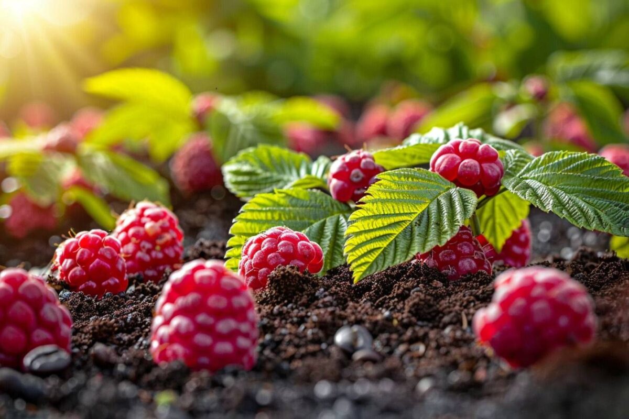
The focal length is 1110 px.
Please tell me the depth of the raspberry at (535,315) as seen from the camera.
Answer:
20.0 centimeters
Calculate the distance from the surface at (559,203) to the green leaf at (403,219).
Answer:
3.4 centimeters
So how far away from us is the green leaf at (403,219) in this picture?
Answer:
24.4 centimeters
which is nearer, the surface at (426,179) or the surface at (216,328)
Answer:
the surface at (216,328)
